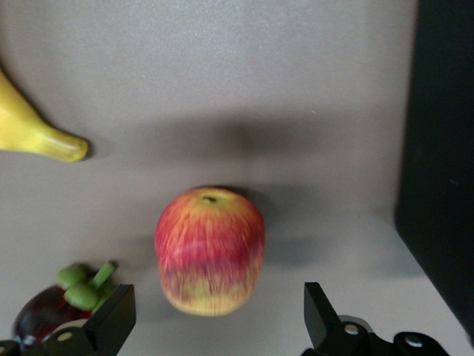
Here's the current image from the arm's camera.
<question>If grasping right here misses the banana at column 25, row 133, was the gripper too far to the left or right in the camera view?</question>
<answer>Right</answer>
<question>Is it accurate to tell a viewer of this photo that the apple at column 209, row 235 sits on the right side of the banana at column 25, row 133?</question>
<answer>Yes</answer>
